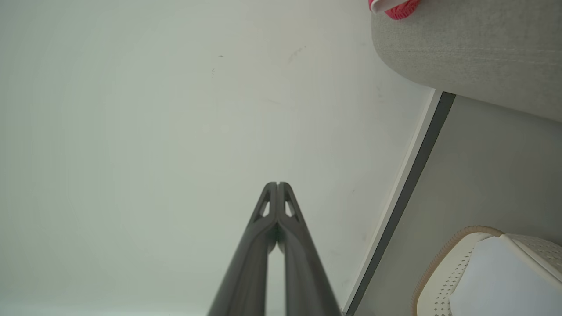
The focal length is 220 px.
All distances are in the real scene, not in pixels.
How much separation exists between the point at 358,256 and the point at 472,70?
0.762m

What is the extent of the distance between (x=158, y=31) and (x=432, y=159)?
2.535 feet

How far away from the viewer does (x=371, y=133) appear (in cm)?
58.4

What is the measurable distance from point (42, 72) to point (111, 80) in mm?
154

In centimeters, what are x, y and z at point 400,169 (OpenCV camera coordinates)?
(37.6, -1.8, 64.4)

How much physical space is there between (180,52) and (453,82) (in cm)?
50.3

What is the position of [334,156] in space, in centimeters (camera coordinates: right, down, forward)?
(16.1, -5.5, 60.7)

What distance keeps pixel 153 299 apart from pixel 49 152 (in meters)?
0.663

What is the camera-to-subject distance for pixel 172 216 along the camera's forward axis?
66.8cm

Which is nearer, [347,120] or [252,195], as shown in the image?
[347,120]

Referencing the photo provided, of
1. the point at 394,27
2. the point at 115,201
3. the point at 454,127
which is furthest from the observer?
the point at 115,201

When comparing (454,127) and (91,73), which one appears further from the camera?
(454,127)

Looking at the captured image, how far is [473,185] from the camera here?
1.595 feet

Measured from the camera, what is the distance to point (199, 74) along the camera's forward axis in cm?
48.6

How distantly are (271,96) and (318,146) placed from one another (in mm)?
183

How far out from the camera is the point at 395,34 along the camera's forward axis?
0.275 meters

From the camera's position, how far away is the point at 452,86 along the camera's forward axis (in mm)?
253

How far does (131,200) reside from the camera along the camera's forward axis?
0.628 meters

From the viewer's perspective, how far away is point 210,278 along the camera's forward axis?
2.687 ft

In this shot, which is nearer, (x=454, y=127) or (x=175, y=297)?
(x=454, y=127)

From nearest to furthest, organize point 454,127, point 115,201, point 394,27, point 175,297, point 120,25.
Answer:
point 394,27, point 120,25, point 454,127, point 115,201, point 175,297

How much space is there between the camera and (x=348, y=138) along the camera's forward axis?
586 mm

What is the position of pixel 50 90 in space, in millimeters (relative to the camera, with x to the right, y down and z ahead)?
(-527, -197, 468)
